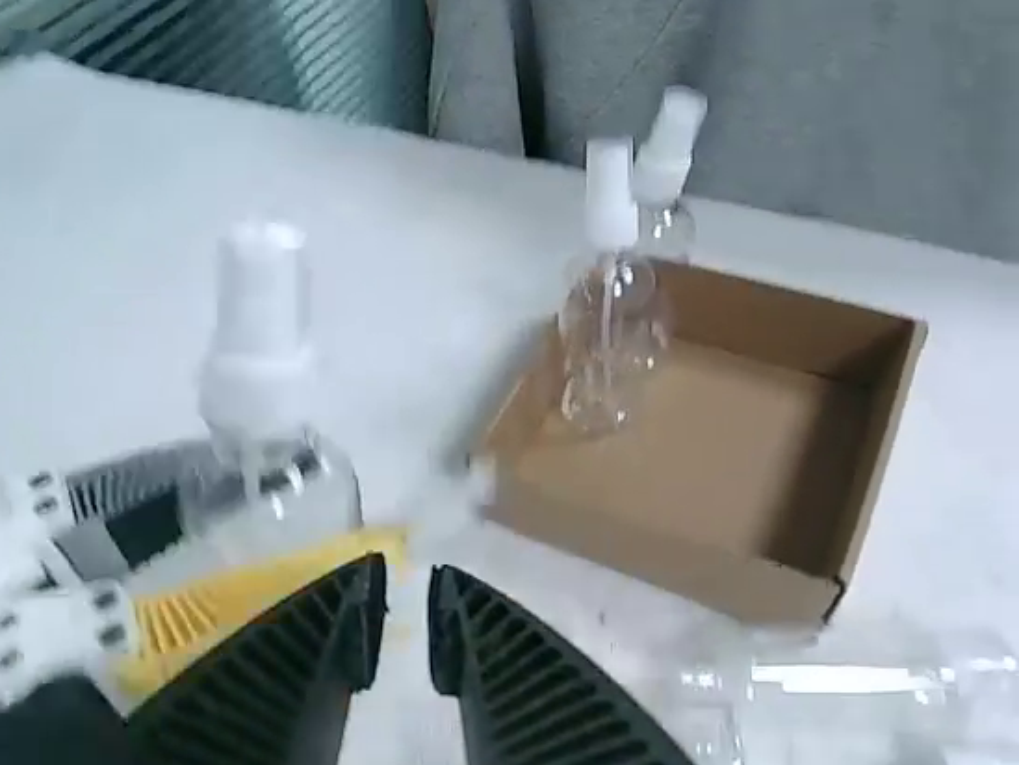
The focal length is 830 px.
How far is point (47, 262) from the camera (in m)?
0.535
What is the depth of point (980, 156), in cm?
41.3
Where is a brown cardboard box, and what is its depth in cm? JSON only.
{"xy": [732, 500], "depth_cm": 39.1}
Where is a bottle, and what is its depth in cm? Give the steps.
Pixel: (667, 156)
Endpoints: (660, 258), (675, 88)
Apparent size = √((675 − 660)² + (258 − 88)²) = 171 px
Actual size ≈ 7.5 cm
Depth = focal length × actual size ÷ apparent size = 830 × 7.5 ÷ 171 = 36.4 cm
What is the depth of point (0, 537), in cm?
18.9
